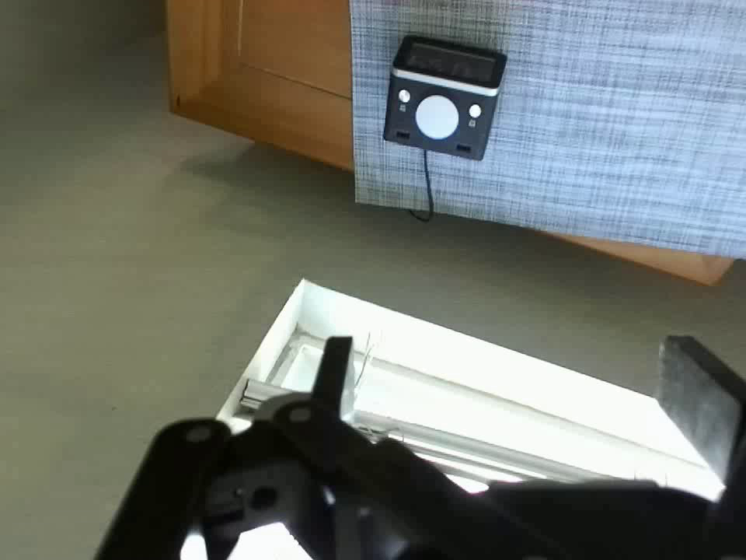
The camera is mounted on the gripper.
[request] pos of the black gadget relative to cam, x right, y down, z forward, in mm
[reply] (39, -163, 510)
